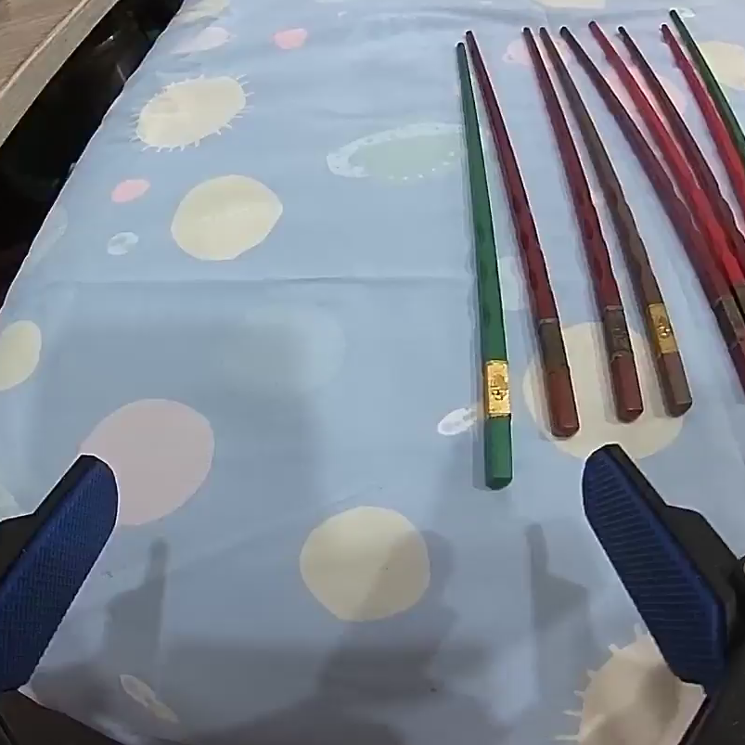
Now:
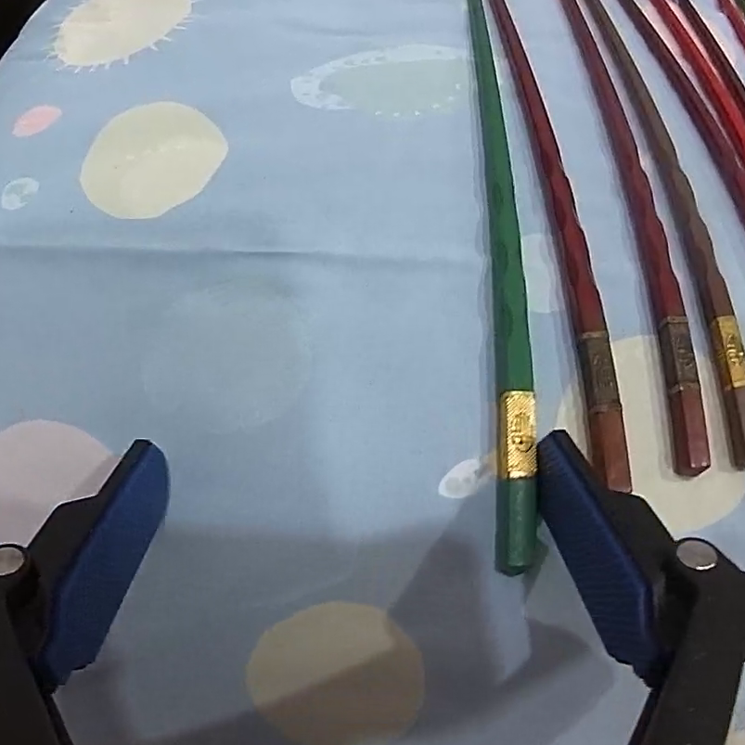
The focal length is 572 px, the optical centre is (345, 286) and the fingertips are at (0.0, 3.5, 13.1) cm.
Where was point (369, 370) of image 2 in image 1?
[388, 352]
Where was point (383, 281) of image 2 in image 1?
[396, 294]
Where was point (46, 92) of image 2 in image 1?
[135, 168]
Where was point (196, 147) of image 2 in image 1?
[257, 208]
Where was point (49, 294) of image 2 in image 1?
[152, 314]
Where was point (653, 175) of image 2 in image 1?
[602, 208]
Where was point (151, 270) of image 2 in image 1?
[229, 294]
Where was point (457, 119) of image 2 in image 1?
[451, 178]
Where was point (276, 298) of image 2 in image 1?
[317, 308]
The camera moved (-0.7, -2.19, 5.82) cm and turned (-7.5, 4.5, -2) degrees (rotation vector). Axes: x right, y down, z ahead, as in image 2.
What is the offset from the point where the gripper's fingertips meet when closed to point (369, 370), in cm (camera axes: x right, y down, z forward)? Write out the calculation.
Same point in image 1: (388, 352)
Lens distortion: small
With the camera's turn undone = (388, 352) rotated by (7.5, -4.5, 2) degrees = (342, 277)
Disparity in y = 277 - 370 = -93 px
Pixels from centre = 277 - 286 = -9 px
Depth = (focal length * move down - pixels from centre * move ahead) / disparity = (572 * (-2.19) - (-9) * 5.82) / (-93) = (-1252.68 - (-52.38)) / (-93) = -1200.3 / (-93) = 12.9 cm
Right of the camera = (x - centre x) * depth / focal length = (369 - 345) * 12.9 / 572 = 0.5 cm
Down from the camera = (y - centre y) * depth / focal length = (370 - 286) * 12.9 / 572 = 1.9 cm
From the fingertips = (right, down, depth) - fingertips = (0.5, 1.9, 12.9) - (0.0, 3.5, 13.1) = (0.5, -1.6, -0.2) cm
Between the fingers? maybe
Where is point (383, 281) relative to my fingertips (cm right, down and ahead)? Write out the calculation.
Same point in image 1: (396, 294)
Lens distortion: small
With the camera's turn undone = (396, 294) rotated by (7.5, -4.5, 2) degrees = (352, 220)
Disparity in y = 220 - 281 = -61 px
Pixels from centre = 220 - 286 = -66 px
Depth = (focal length * move down - pixels from centre * move ahead) / disparity = (572 * (-2.19) - (-66) * 5.82) / (-61) = (-1252.68 - (-384.12)) / (-61) = -868.56 / (-61) = 14.2 cm
Right of the camera = (x - centre x) * depth / focal length = (383 - 345) * 14.2 / 572 = 0.9 cm
Down from the camera = (y - centre y) * depth / focal length = (281 - 286) * 14.2 / 572 = -0.1 cm
From the fingertips = (right, down, depth) - fingertips = (0.9, -0.1, 14.2) - (0.0, 3.5, 13.1) = (0.9, -3.6, 1.1) cm
Between the fingers? no
